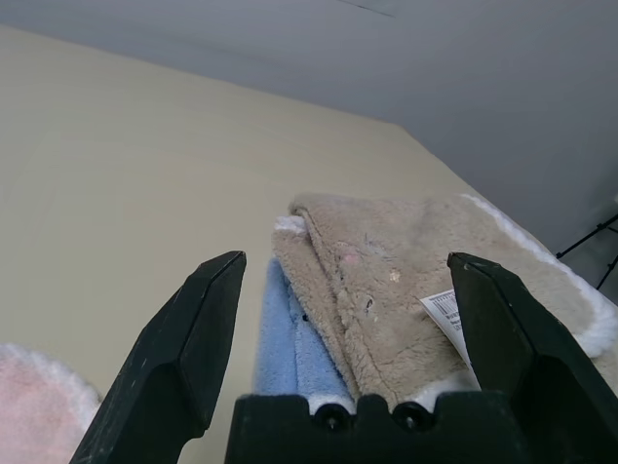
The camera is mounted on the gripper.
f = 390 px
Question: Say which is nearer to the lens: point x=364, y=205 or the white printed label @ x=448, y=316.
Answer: the white printed label @ x=448, y=316

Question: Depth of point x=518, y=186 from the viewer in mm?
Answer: approximately 1488 millimeters

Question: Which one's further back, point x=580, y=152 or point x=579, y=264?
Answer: point x=579, y=264

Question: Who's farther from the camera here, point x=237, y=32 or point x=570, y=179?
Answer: point x=570, y=179

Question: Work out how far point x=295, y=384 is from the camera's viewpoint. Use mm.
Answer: approximately 153 millimeters

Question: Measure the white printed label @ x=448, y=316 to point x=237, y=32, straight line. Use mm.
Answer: approximately 1014 millimeters

